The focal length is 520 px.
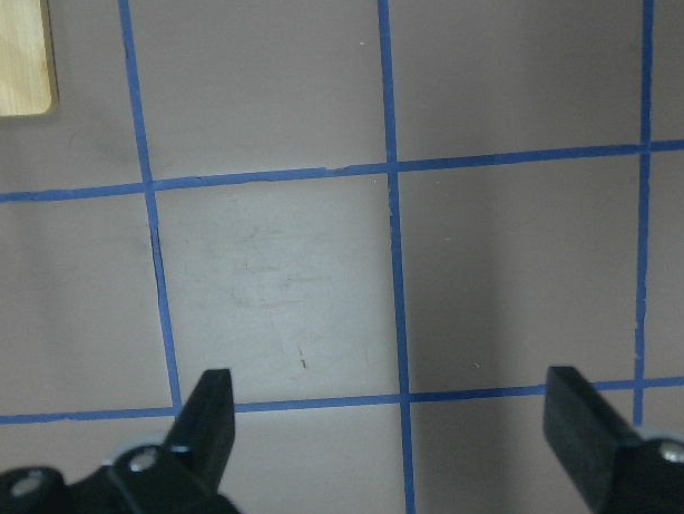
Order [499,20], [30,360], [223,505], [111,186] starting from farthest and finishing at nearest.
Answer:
[30,360] > [111,186] > [499,20] > [223,505]

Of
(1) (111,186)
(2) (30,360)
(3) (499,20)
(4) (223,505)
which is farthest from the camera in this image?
(2) (30,360)

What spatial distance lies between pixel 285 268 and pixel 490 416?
265mm

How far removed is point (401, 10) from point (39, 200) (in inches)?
15.68

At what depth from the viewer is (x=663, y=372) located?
0.530m

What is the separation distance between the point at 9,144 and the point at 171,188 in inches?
6.46

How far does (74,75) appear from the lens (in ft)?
1.642

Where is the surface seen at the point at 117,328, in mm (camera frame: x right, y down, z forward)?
(-233, 74, 545)

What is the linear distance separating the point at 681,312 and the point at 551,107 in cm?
24.6

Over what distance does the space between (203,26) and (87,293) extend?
0.291 metres

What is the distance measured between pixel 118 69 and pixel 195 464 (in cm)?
48.1

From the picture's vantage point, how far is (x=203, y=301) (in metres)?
0.537

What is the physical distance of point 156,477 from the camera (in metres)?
0.095

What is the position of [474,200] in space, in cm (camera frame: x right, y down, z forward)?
(12.9, -5.5, 50.6)

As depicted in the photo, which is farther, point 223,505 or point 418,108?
point 418,108

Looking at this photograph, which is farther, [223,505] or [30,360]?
[30,360]

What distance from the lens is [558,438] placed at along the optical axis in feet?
0.441

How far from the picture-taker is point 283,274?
52.8cm

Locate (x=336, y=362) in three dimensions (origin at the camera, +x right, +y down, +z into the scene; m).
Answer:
(-0.005, 0.110, 0.543)

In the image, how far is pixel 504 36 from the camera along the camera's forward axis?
478mm

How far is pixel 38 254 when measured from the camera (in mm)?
534

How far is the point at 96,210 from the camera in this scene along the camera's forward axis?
0.524m

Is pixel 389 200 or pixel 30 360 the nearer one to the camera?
pixel 389 200
